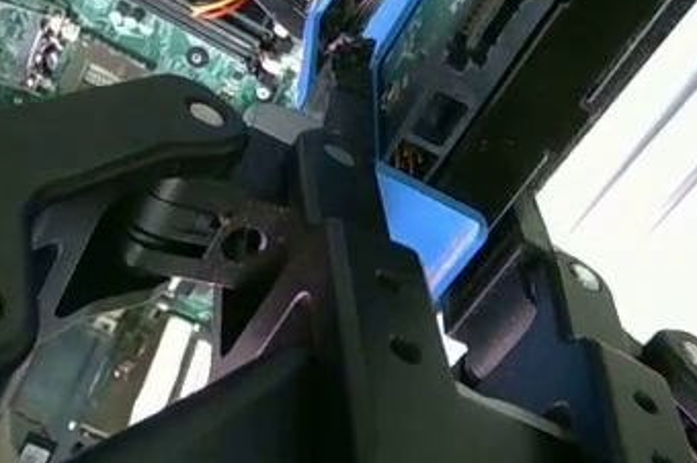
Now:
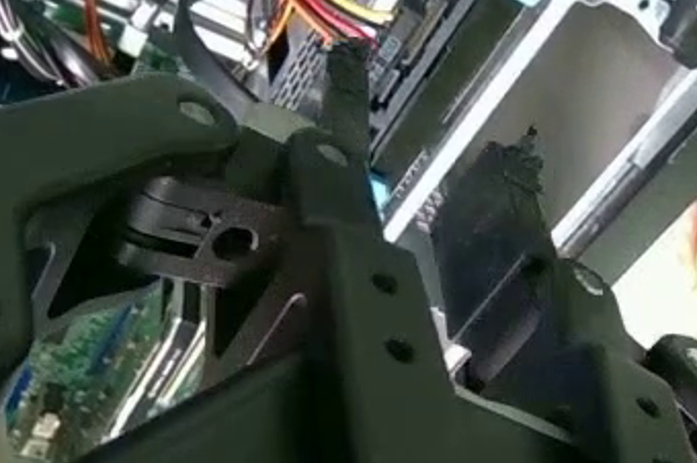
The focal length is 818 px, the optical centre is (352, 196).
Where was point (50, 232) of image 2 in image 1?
on the gripper
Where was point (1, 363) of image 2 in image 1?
on the gripper
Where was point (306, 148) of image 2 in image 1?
on the gripper
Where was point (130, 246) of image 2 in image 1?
on the gripper
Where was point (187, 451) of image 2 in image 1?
on the gripper
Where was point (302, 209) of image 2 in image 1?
on the gripper
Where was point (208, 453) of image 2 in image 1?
on the gripper
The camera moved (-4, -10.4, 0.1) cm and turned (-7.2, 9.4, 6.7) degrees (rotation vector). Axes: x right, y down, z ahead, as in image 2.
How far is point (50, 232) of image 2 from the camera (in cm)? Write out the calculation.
Same point in image 1: it moves with the camera, so can't triangulate
Estimated depth: about 8.6 cm
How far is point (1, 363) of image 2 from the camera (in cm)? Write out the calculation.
Same point in image 1: it moves with the camera, so can't triangulate
Estimated depth: about 6.4 cm
